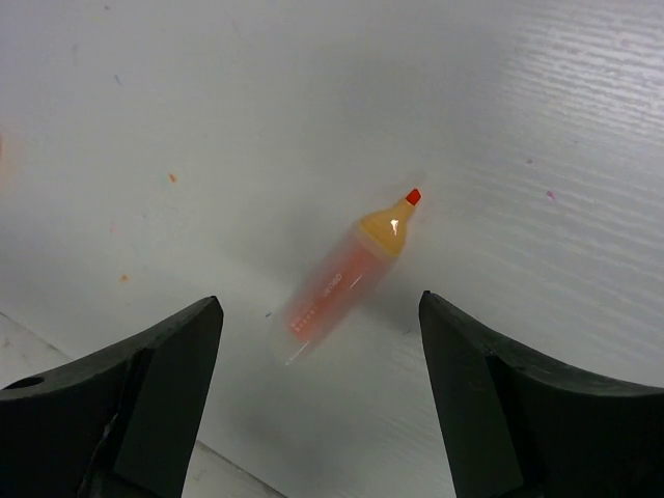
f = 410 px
> Quick one: depth of pixel 191,83 (metres)? Reply in plain English.
The estimated depth of pixel 191,83 from the camera is 0.209 metres.
> From where this photo was taken, how far away is pixel 512,300 (metres)? Reply in plain English.
The depth of pixel 512,300 is 0.170 metres.
> Distance, pixel 512,300 to pixel 191,83 (metres)? Reply in plain English.
The 3D distance between pixel 512,300 and pixel 191,83 comes to 0.186 metres.
> Of pixel 191,287 and pixel 339,238, which one is farther from the camera? Reply in plain English.
Of pixel 339,238 and pixel 191,287, the one with the larger depth is pixel 191,287.
